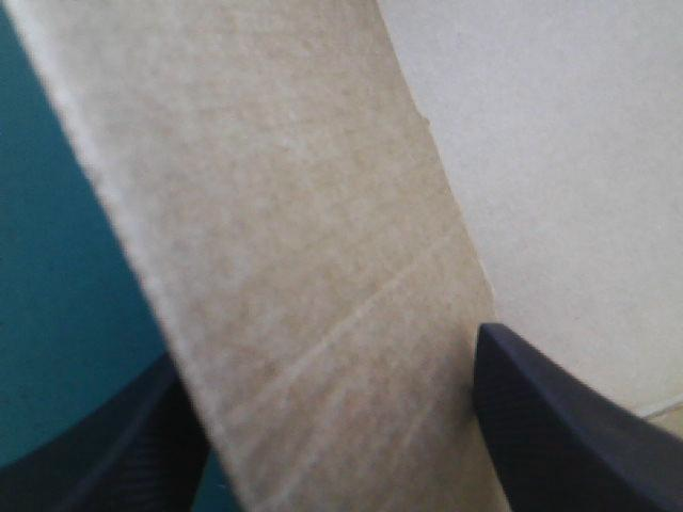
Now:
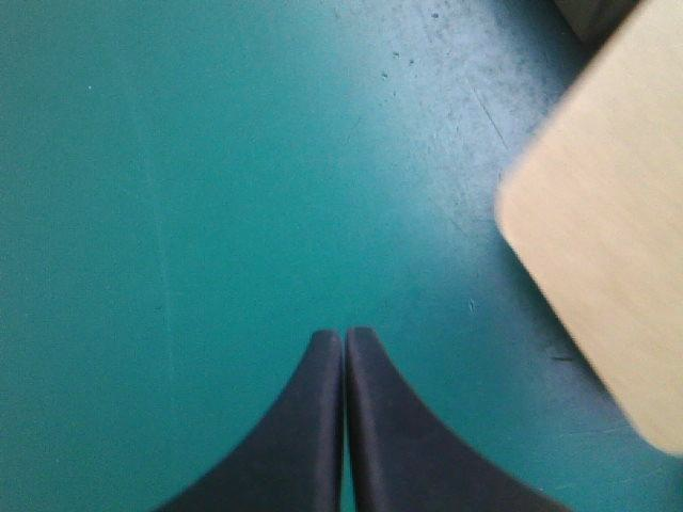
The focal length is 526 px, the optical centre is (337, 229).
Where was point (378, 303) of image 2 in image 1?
out of view
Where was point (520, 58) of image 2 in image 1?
out of view
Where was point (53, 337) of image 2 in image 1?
out of view
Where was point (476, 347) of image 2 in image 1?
out of view
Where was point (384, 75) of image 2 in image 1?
out of view
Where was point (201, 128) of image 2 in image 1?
out of view
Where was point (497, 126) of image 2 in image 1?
out of view
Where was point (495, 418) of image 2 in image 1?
out of view
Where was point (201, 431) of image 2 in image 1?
out of view
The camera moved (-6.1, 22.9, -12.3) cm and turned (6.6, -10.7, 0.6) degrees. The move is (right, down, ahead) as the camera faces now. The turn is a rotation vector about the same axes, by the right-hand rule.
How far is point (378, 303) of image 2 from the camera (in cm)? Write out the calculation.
Same point in image 1: out of view, so can't triangulate
Depth ≈ 30.2 cm
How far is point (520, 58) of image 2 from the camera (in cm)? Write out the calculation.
Same point in image 1: out of view, so can't triangulate
Depth ≈ 28.9 cm
